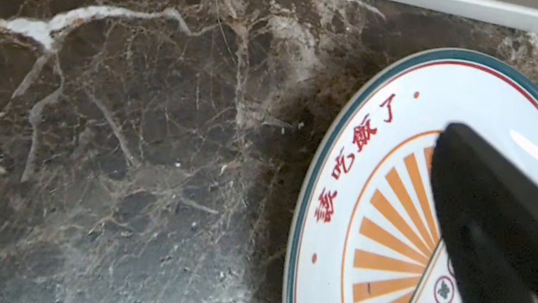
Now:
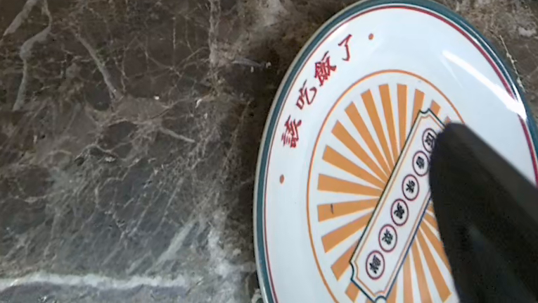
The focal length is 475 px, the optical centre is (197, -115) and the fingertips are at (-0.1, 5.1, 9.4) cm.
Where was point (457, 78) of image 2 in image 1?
[513, 142]
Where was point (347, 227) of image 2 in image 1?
out of view
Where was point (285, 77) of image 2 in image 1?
[322, 146]
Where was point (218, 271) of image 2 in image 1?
out of view
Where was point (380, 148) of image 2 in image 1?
[423, 219]
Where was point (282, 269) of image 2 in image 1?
out of view
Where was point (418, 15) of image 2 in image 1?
[470, 70]
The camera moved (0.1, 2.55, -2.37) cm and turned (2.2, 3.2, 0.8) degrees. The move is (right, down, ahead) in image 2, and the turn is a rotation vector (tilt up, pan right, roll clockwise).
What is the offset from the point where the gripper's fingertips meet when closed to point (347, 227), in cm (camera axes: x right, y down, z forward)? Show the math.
Same point in image 1: out of view, so can't triangulate
Depth by eye ≈ 22.6 cm
Right of the camera ≈ 7.1 cm
Down from the camera ≈ 15.2 cm
Offset = (right, down, depth) − fingertips = (7.1, 15.2, 22.6) − (-0.1, 5.1, 9.4) = (7.2, 10.1, 13.2) cm
Between the fingers? no
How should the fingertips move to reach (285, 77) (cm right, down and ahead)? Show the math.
Same point in image 1: (322, 146)
Lens distortion: small
Corrected for the turn = (322, 146) rotated by (-2.2, -3.2, -0.8) degrees = (300, 165)
Disparity in y = 165 − 77 = 88 px
Pixels from centre = 165 − (-115) = 280 px
Depth = (focal length × move down − pixels from centre × move ahead) ÷ disparity = (475 × 2.55 − 280 × (-2.37)) ÷ 88 = (1211.25 − (-663.6)) ÷ 88 = 1874.85 ÷ 88 = 21.3 cm
Right of the camera ≈ 4.0 cm
Down from the camera ≈ 8.0 cm
Offset = (right, down, depth) − fingertips = (4.0, 8.0, 21.3) − (-0.1, 5.1, 9.4) = (4.1, 2.9, 11.9) cm
Between the fingers? no
